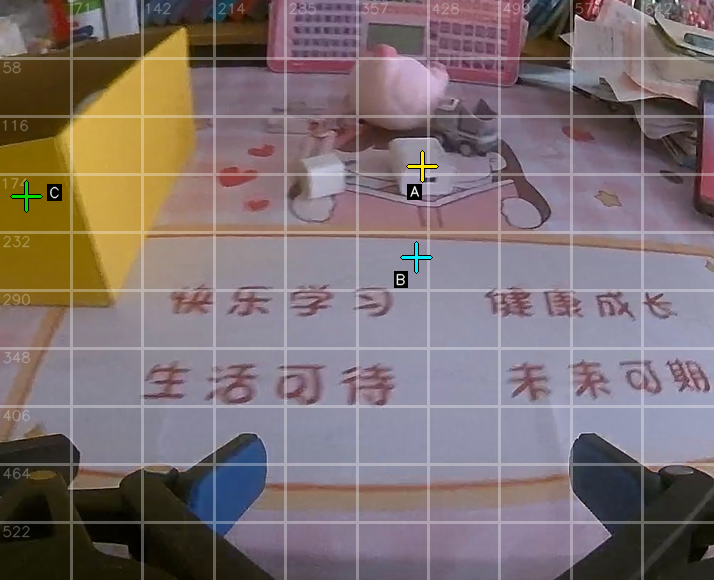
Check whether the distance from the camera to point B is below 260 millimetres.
no
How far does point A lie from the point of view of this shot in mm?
402 millimetres
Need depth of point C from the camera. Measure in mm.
256 millimetres
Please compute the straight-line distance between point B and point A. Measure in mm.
88 millimetres
